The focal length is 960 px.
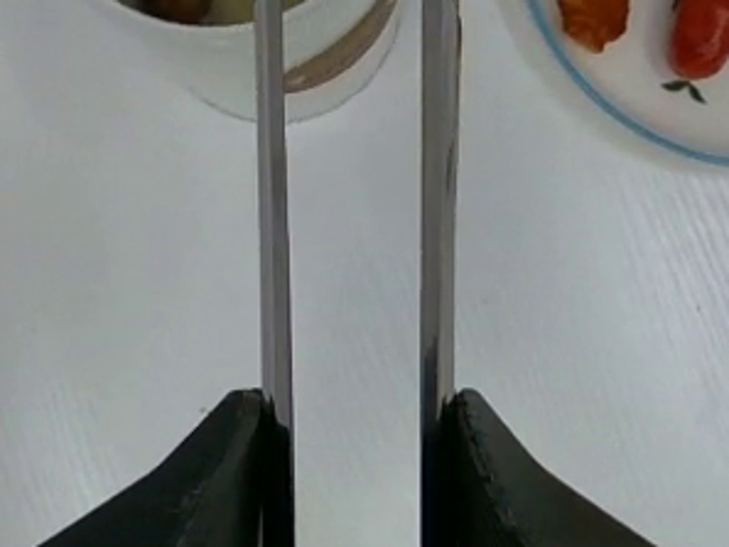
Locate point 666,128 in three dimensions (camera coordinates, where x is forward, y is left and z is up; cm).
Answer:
(39.4, -12.3, 5.9)

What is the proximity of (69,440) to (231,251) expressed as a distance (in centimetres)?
10.8

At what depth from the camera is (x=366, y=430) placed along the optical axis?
0.41 meters

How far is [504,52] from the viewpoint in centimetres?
40.4

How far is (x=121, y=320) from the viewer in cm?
40.9

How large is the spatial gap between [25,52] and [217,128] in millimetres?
89

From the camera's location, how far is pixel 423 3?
401 mm

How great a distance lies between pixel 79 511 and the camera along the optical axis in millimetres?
409

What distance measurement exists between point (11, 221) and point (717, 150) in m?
0.30

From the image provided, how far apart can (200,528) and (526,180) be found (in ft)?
1.08

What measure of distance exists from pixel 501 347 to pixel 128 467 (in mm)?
167

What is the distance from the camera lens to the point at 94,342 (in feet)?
1.34

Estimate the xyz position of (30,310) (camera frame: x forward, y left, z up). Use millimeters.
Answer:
(409, 144, -16)

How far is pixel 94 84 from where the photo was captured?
1.337 ft

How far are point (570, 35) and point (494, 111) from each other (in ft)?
0.14

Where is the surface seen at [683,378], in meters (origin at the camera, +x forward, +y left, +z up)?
(0.403, -0.134, -0.044)

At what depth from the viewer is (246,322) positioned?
40.7 cm

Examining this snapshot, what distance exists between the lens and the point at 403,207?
405mm
